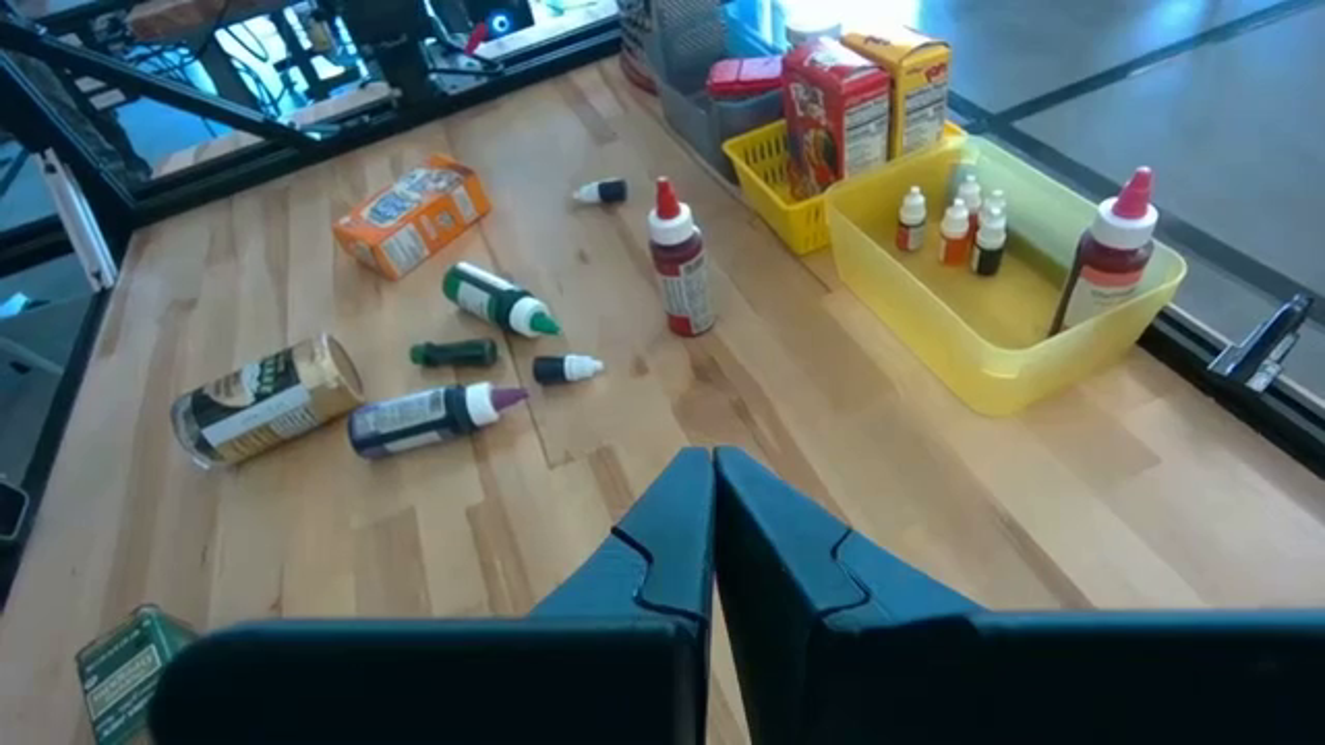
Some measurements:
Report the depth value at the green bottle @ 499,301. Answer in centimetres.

roughly 49.9 cm

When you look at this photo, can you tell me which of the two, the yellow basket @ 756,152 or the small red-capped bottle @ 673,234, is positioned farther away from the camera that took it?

the yellow basket

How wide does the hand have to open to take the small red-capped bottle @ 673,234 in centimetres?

roughly 3.3 cm

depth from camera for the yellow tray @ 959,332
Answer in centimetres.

roughly 36.1 cm

